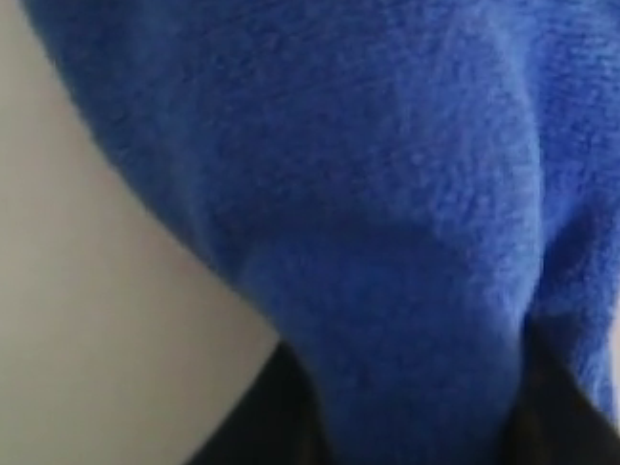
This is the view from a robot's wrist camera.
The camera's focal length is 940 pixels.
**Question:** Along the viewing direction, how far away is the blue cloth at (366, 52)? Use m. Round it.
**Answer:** 0.09

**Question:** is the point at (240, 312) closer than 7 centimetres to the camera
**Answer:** No

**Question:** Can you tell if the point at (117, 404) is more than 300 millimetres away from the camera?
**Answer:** No

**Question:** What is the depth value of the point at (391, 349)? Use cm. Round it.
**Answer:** 9

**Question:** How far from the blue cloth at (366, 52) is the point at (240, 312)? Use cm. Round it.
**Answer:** 6

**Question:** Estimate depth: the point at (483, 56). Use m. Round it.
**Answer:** 0.09

